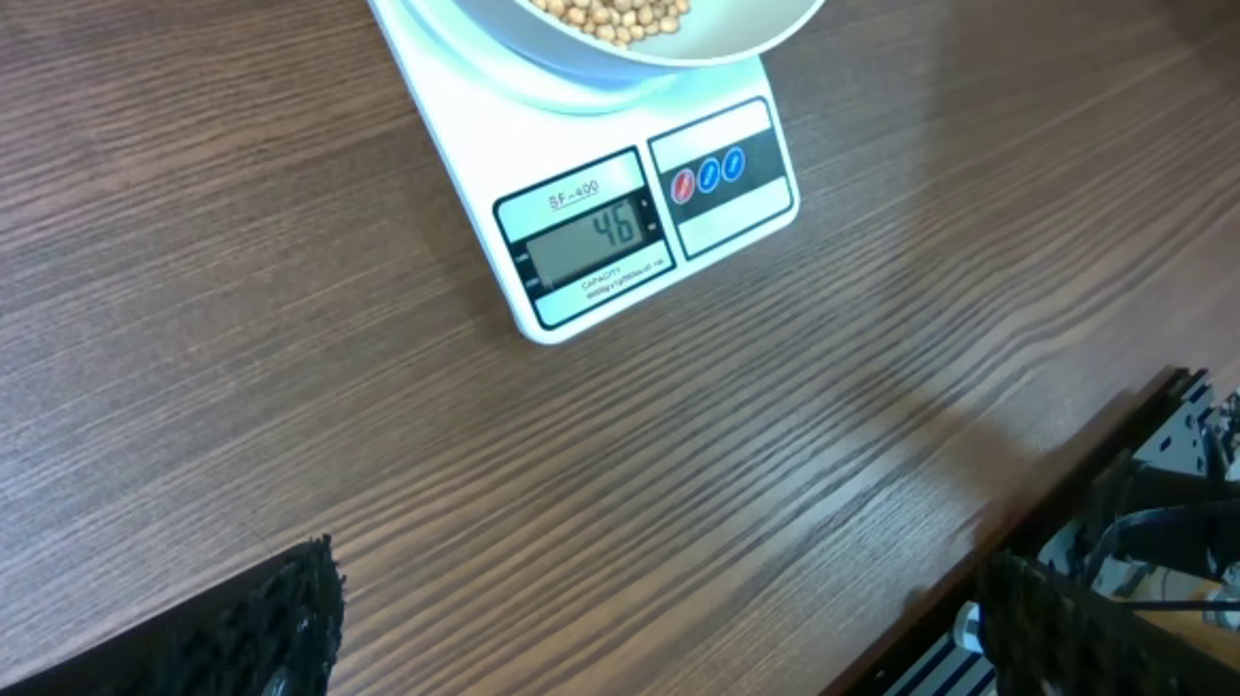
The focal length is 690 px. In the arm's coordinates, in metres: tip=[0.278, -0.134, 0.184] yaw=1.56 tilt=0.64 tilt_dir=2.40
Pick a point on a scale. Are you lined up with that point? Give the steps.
Scale: at (625, 179)
Spot straight below the gripper: (448, 426)
Error right in the picture ~ 0.065 m
Error up in the picture ~ 0.101 m
Picture right, in the arm's axes = (cos(yaw), sin(yaw)) = (cos(1.56), sin(1.56)) = (0.011, 1.000)
Picture up, in the arm's axes = (-sin(yaw), cos(yaw)) = (-1.000, 0.011)
Move = error right * picture right + error up * picture up = 0.065 * (0.011, 1.000) + 0.101 * (-1.000, 0.011) = (-0.100, 0.066) m
Target = tip + move = (0.278, -0.134) + (-0.100, 0.066) = (0.178, -0.068) m
Distance to move = sqrt((-0.100)**2 + 0.066**2) = 0.120 m
Lined up (within 0.02 m)? 0.120 >= 0.02, so no
